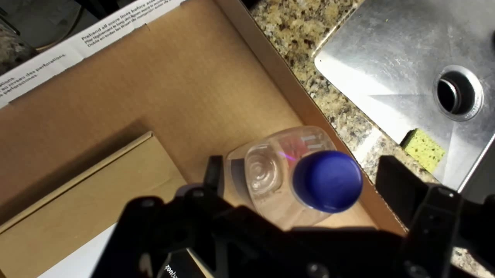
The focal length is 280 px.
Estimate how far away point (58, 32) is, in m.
1.078
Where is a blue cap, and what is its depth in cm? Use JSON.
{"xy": [328, 182], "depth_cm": 13.3}
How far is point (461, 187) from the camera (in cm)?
54.9
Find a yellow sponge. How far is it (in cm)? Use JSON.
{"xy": [423, 150], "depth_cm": 51.3}
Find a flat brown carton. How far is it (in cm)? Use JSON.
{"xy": [116, 193], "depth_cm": 25.8}
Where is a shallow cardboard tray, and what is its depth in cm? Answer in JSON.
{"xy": [186, 69], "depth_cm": 30.7}
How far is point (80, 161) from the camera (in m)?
0.277
